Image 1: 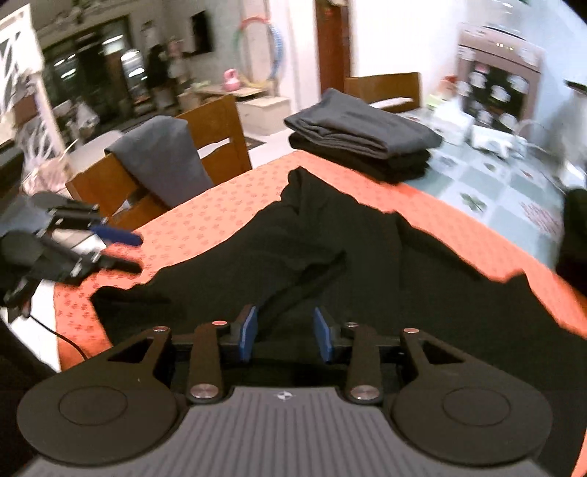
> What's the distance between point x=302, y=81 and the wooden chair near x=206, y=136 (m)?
2.45
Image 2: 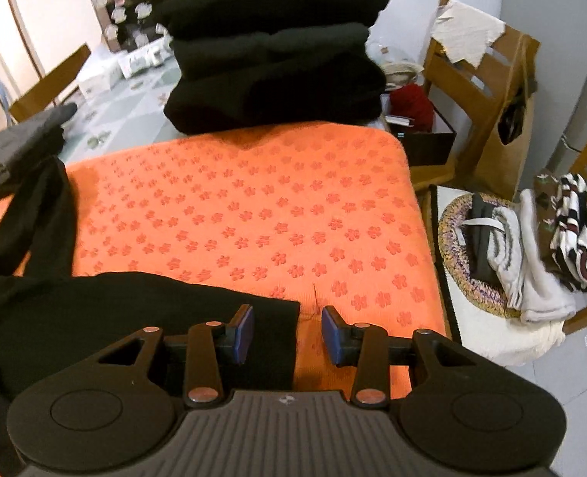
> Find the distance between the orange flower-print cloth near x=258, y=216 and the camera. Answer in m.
0.25
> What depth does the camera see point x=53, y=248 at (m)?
0.24
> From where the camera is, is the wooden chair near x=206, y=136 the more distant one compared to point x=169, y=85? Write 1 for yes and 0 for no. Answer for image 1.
0
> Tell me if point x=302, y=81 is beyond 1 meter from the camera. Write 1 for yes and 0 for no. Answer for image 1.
1
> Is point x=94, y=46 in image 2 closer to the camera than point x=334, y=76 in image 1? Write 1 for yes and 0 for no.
1
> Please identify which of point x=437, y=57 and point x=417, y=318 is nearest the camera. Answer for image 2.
point x=417, y=318
